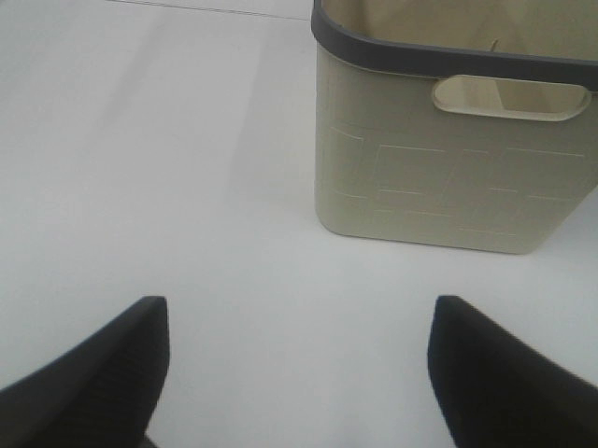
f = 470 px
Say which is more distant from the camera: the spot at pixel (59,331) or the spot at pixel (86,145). The spot at pixel (86,145) is more distant.
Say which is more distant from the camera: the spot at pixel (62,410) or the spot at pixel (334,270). The spot at pixel (334,270) is more distant.
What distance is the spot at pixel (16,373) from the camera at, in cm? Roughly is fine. I'd estimate 34 cm.
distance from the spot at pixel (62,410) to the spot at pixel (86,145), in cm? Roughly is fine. roughly 46 cm
